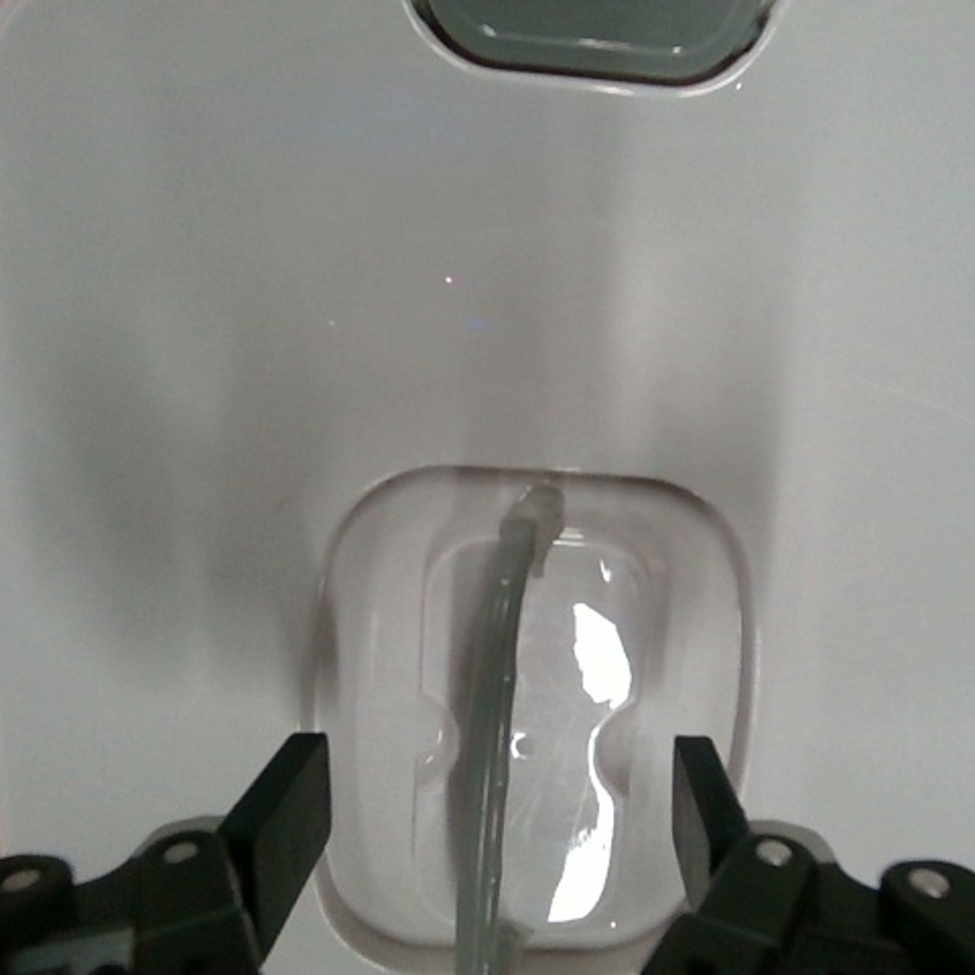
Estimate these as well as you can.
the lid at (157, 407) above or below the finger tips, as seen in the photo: above
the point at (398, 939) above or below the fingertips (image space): below
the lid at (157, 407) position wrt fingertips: left: 8 cm, up: 8 cm and forward: 2 cm
